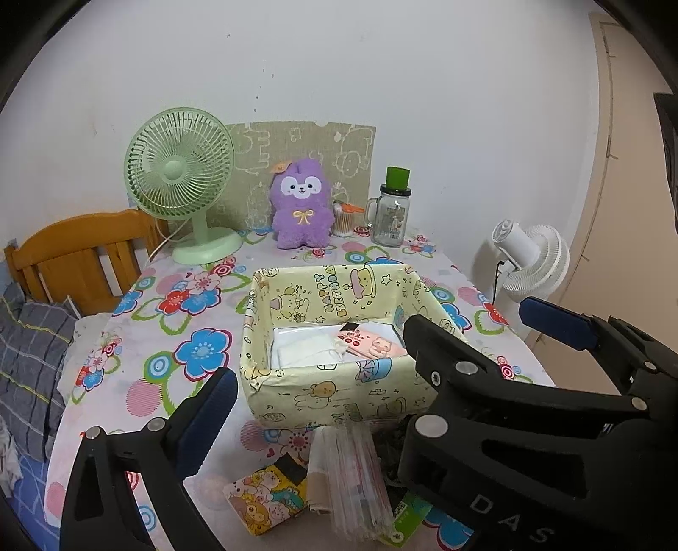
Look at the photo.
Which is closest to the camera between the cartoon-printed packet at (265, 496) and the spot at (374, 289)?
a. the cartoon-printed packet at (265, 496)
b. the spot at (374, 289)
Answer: a
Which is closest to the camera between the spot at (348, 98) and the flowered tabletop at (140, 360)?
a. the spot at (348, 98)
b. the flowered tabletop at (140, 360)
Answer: b
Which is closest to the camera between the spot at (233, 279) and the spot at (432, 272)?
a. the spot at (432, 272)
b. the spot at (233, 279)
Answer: b
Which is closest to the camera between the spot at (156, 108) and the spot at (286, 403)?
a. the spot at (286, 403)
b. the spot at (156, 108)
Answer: a
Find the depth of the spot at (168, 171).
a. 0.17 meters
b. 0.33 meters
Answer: b
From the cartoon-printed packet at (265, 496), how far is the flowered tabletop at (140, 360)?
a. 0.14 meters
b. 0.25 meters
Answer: b
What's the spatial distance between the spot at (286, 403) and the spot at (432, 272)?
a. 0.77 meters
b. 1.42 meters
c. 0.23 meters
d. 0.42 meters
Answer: d
